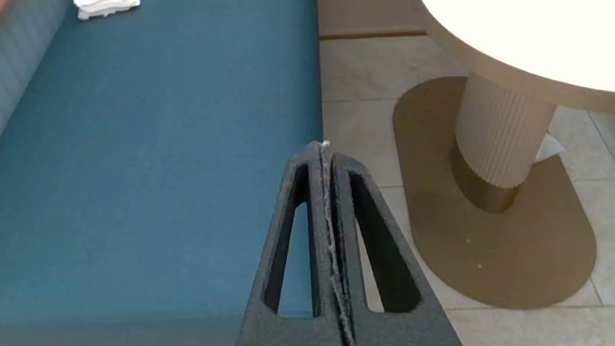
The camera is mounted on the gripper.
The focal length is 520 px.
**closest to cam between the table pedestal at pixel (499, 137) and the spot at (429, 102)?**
Of the table pedestal at pixel (499, 137) and the spot at (429, 102), the one in front from the camera's view is the table pedestal at pixel (499, 137).

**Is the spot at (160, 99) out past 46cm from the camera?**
Yes.

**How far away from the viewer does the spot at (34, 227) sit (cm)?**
The camera is separated from the spot at (34, 227) by 66.0cm.

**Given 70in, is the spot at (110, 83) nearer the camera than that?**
Yes.

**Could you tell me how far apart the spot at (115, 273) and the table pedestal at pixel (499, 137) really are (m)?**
A string stretched from the spot at (115, 273) to the table pedestal at pixel (499, 137) would measure 0.808m.

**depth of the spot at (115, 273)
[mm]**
From the lens, the spot at (115, 273) is about 607mm away.

